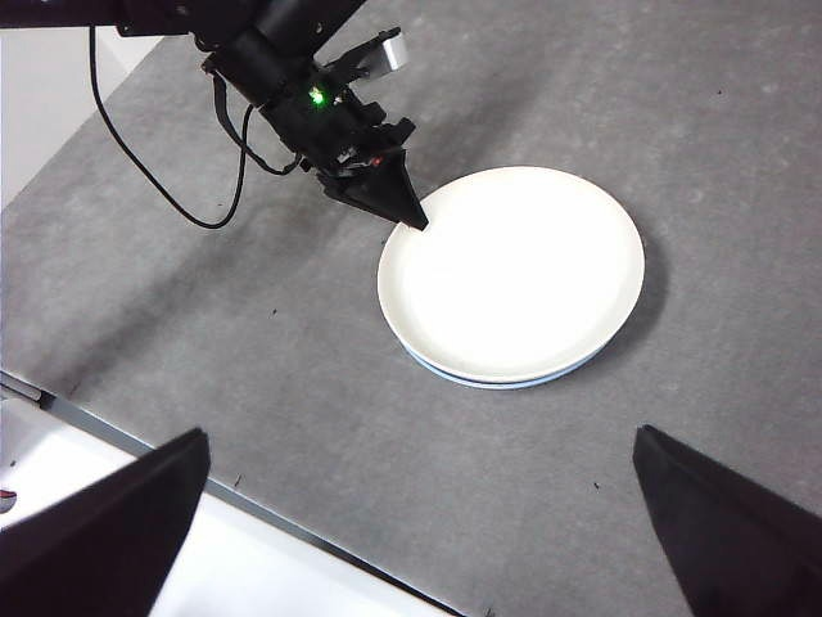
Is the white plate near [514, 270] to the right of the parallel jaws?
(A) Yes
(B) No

A

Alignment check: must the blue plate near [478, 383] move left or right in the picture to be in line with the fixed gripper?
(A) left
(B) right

A

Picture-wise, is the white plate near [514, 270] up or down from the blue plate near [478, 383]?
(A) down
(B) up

B

